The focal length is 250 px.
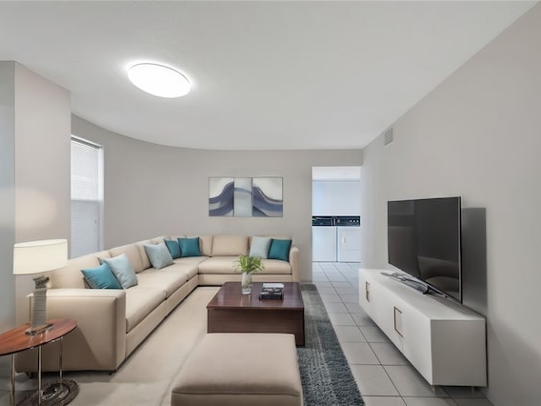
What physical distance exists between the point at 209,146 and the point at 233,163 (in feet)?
1.90

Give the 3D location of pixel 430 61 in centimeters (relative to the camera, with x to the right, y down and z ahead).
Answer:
(122, -107, 186)

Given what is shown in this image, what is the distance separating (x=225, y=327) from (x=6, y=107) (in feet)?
8.75

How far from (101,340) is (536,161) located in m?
3.18

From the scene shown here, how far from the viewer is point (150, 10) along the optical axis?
4.80 feet

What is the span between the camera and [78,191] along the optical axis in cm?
359

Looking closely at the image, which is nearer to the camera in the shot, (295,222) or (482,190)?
(482,190)

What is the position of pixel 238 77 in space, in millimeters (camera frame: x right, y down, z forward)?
(-271, -1078, 2151)

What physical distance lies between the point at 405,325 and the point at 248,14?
2490 millimetres

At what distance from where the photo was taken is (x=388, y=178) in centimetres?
339

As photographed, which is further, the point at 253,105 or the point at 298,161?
the point at 298,161

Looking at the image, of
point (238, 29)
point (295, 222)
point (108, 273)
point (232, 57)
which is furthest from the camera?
point (295, 222)

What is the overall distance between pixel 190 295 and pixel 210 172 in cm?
235

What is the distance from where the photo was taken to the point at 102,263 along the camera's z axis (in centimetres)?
274

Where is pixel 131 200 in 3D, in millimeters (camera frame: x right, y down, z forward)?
(-2489, -43, 4557)

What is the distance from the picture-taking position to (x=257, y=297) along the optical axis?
9.05 feet

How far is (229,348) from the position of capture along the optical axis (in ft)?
5.37

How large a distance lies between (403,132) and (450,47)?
4.28 feet

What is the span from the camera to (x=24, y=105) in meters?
2.13

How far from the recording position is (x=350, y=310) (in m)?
3.27

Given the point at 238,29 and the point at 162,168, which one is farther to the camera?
the point at 162,168

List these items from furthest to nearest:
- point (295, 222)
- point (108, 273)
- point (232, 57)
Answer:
point (295, 222) → point (108, 273) → point (232, 57)

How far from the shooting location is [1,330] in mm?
2043
